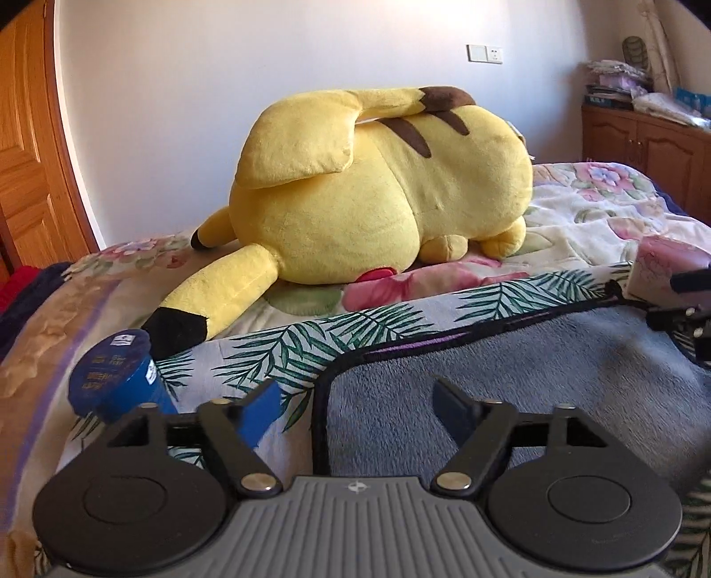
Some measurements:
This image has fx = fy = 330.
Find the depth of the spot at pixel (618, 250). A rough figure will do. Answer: 36 centimetres
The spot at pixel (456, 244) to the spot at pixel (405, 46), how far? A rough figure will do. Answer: 117 centimetres
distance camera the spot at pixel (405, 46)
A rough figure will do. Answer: 101 centimetres
